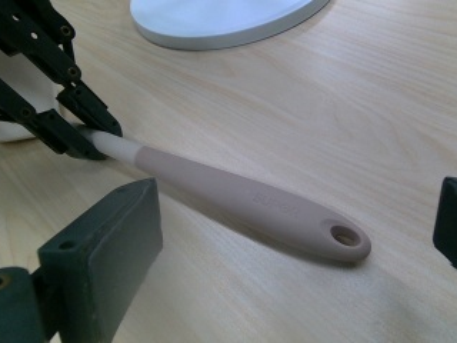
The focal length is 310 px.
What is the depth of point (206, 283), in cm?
14.2
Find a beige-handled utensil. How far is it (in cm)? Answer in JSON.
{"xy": [253, 205], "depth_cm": 14.5}
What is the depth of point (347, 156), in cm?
17.0
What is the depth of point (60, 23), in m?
0.167
